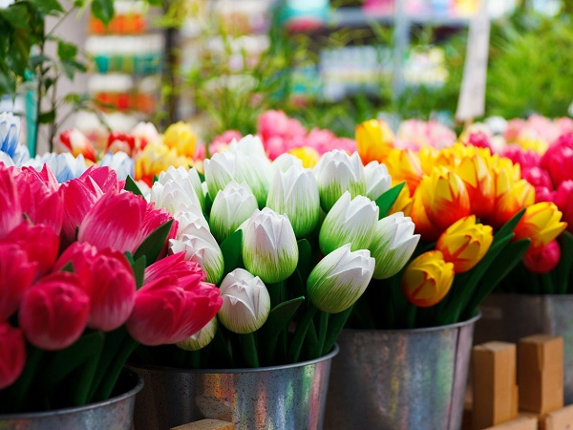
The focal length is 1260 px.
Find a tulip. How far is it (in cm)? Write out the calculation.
Location: (172, 310)
Edges: (126, 328), (218, 291)
Size in pixels = √((218 − 126)² + (328 − 291)²) = 99 px
Physical size ≈ 7.1 cm
Distance from the camera = focal length × physical size ÷ size in pixels = 1260 × 7.1 ÷ 99 = 90.4 cm
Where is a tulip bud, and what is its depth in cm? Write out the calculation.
Location: (54, 311)
Edges: (38, 347), (72, 273)
Size in pixels = √((72 − 38)² + (347 − 273)²) = 81 px
Physical size ≈ 5.5 cm
Distance from the camera = focal length × physical size ÷ size in pixels = 1260 × 5.5 ÷ 81 = 85.6 cm
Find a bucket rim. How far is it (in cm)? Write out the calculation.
Location: (238, 370)
Edges: (131, 368), (337, 353)
Size in pixels = √((337 − 131)² + (368 − 353)²) = 207 px
Physical size ≈ 17.5 cm
Distance from the camera = focal length × physical size ÷ size in pixels = 1260 × 17.5 ÷ 207 = 106.5 cm
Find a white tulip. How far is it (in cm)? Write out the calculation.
Location: (269, 246)
Edges: (264, 208), (275, 282)
Size in pixels = √((275 − 264)² + (282 − 208)²) = 75 px
Physical size ≈ 6.2 cm
Distance from the camera = focal length × physical size ÷ size in pixels = 1260 × 6.2 ÷ 75 = 104.2 cm
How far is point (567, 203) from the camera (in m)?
1.444
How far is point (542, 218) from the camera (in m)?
1.357
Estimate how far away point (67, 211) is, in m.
0.972
